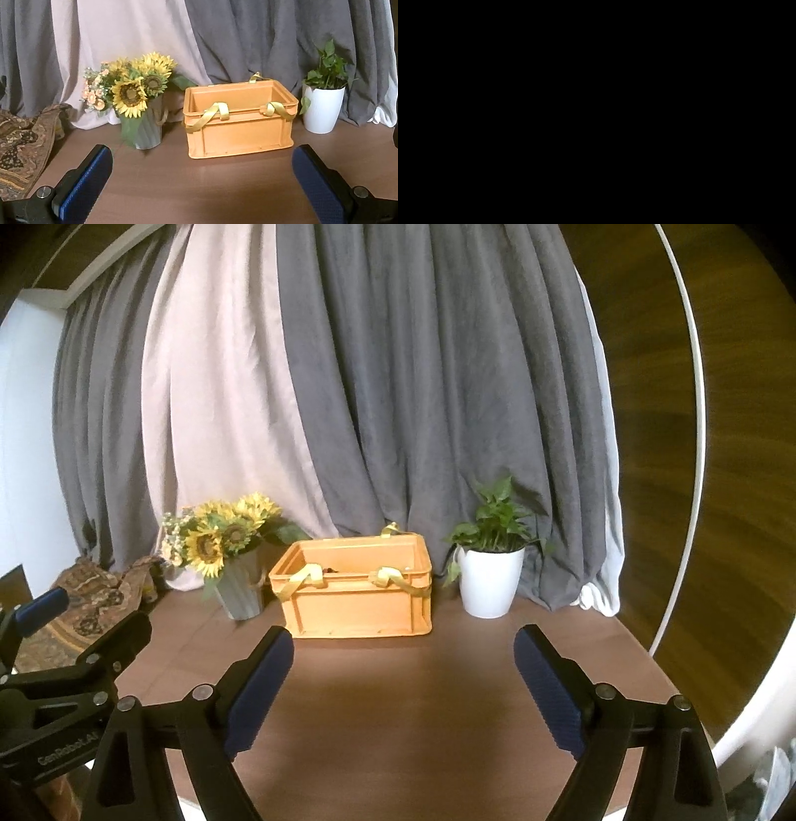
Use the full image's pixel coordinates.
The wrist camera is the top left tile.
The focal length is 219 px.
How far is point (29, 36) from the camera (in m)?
0.615
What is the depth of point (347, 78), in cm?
55.1
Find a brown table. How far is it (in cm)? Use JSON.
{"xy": [205, 215], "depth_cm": 38.1}
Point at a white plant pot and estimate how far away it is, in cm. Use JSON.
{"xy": [323, 109], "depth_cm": 56.0}
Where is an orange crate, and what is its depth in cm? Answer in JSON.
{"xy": [240, 123], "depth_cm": 52.8}
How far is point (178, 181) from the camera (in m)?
0.486
